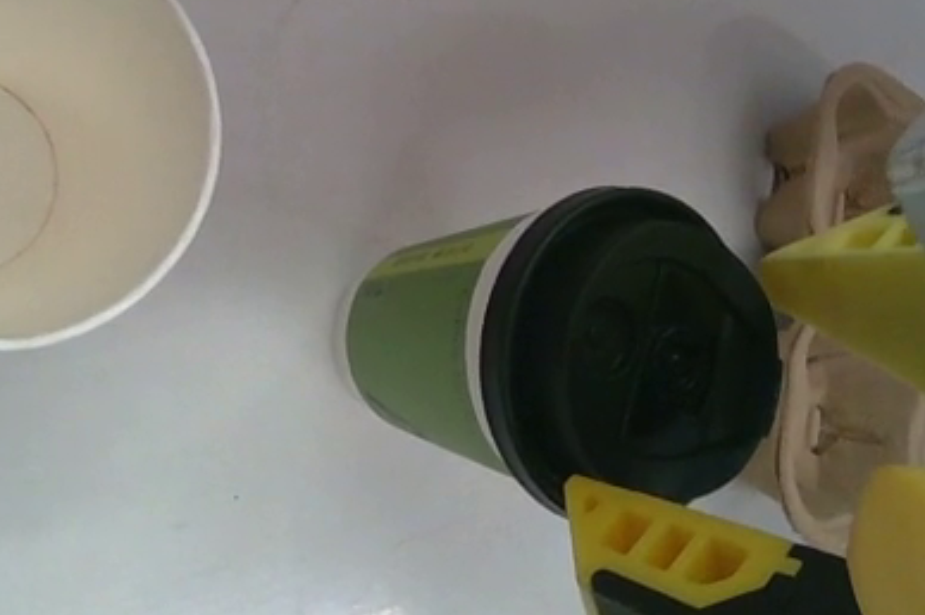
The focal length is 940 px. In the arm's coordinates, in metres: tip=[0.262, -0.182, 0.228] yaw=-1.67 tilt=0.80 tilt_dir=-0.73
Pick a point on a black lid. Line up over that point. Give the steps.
Black lid: pixel (630, 327)
Going straight down, the gripper lands at: (5, 398)
Gap right in the picture ≈ 0.127 m
Gap up in the picture ≈ 0.019 m
Picture right, in the arm's axes = (cos(yaw), sin(yaw)) = (cos(-1.67), sin(-1.67)) = (-0.099, -0.995)
Picture up, in the arm's axes = (-sin(yaw), cos(yaw)) = (0.995, -0.099)
Move = gap right · picture right + gap up · picture up = 0.127 · (-0.099, -0.995) + 0.019 · (0.995, -0.099) = (0.006, -0.128) m
Target = tip + move = (0.262, -0.182) + (0.006, -0.128) = (0.268, -0.310) m
Length of the move = √(0.006² + (-0.128)²) = 0.128 m
Already lined up (within 0.02 m)? 0.128 ≥ 0.02, so no
